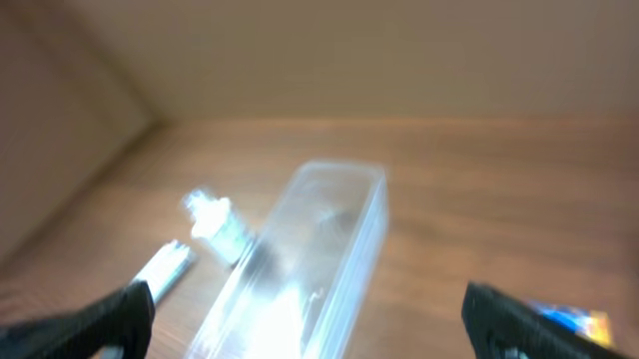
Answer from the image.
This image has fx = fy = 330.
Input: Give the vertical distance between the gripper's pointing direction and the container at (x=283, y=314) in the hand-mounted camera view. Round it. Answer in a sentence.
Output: In the gripper's frame, the container at (x=283, y=314) sits relative to its pointing line, up or down, at 27 centimeters down.
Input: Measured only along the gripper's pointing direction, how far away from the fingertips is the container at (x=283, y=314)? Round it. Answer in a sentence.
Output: Depth-wise, along the approach, the container at (x=283, y=314) lies in front of the fingers by 25 centimeters.
